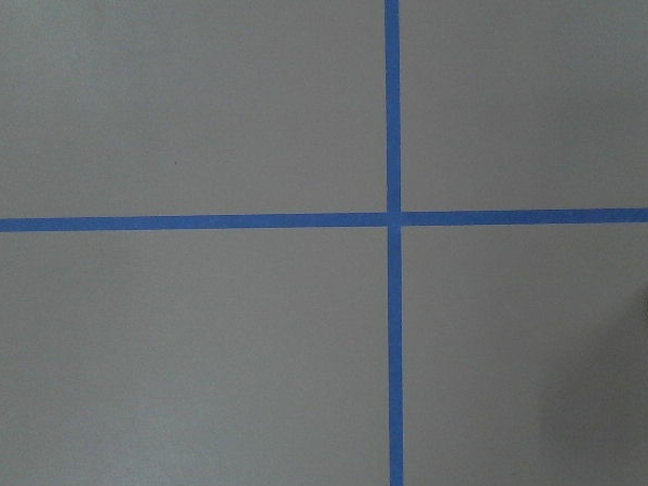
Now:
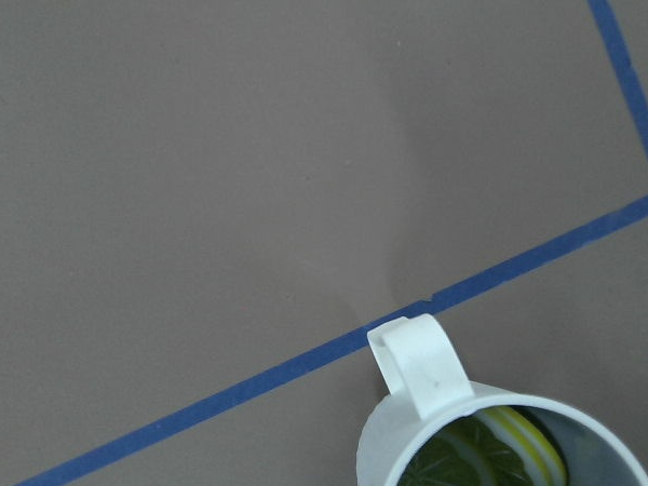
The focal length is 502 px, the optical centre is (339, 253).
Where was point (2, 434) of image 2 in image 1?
[466, 174]
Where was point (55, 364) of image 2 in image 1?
[523, 143]
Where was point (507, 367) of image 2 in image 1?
out of view
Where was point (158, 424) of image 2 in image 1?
[569, 212]
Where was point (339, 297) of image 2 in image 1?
out of view
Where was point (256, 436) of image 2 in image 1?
[630, 249]
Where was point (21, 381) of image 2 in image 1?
[495, 145]
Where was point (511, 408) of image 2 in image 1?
out of view
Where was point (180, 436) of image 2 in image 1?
[580, 227]
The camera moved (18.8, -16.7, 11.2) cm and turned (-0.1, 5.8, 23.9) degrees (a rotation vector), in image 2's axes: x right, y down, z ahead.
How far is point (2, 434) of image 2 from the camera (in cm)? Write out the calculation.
Same point in image 1: (466, 174)
Lens distortion: small
With the camera's turn undone = (466, 174) rotated by (0.1, -5.8, -23.9) degrees = (373, 141)
Shift in x = 373 - 2 = 371 px
Pixels from centre = 373 - 339 = 34 px
Depth = (focal length · move right - pixels from centre · move ahead) / shift = (502 · 18.8 - 34 · 11.2) / 371 = (9437.6 - 380.8) / 371 = 9056.8 / 371 = 24.4 cm
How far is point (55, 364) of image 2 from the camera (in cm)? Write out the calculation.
Same point in image 1: (523, 143)
Lens distortion: small
With the camera's turn undone = (523, 143) rotated by (0.1, -5.8, -23.9) degrees = (411, 92)
Shift in x = 411 - 55 = 356 px
Pixels from centre = 411 - 339 = 72 px
Depth = (focal length · move right - pixels from centre · move ahead) / shift = (502 · 18.8 - 72 · 11.2) / 356 = (9437.6 - 806.4) / 356 = 8631.2 / 356 = 24.2 cm
